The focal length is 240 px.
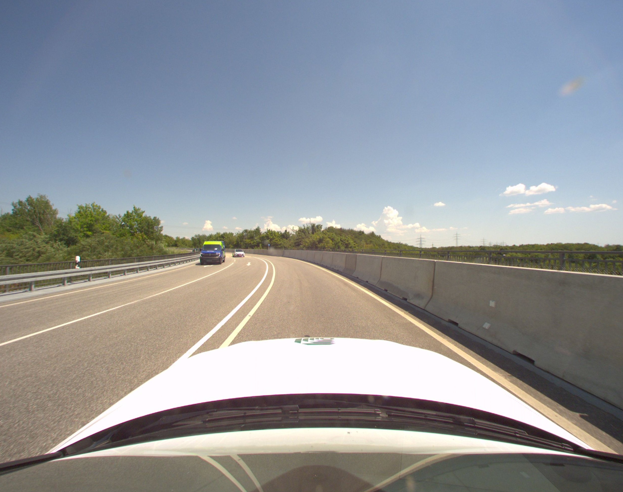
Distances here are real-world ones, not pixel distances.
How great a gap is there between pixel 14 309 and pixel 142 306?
3.60 metres

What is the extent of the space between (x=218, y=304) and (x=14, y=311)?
5.22 m

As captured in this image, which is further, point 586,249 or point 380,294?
point 380,294

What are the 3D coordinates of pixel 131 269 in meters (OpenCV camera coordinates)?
(-11.73, 1.53, 15.79)

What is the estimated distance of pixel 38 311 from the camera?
6417 mm

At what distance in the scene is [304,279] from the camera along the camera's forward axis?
38.4 feet

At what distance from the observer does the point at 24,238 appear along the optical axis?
148 feet

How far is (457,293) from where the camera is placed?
184 inches

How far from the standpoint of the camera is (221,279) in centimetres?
1258

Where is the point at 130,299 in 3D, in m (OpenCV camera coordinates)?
(-5.82, 1.70, 7.79)

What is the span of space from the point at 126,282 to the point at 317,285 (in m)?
9.84

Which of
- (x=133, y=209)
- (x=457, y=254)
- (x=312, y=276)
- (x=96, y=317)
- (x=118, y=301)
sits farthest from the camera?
(x=133, y=209)

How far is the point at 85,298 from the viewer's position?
8145mm

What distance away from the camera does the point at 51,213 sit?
63471 millimetres

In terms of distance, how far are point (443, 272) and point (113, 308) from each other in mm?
8276

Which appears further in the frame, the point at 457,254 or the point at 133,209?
the point at 133,209

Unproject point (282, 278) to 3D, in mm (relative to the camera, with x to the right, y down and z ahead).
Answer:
(-1484, 1629, 12264)

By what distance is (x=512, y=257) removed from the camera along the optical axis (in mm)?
6979

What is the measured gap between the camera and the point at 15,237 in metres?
51.4

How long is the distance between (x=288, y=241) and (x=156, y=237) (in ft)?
91.7

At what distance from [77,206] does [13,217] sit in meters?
23.3

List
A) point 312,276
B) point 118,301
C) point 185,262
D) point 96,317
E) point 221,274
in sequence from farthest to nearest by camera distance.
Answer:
point 185,262 > point 221,274 > point 312,276 > point 118,301 > point 96,317

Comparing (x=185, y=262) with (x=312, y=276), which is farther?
(x=185, y=262)
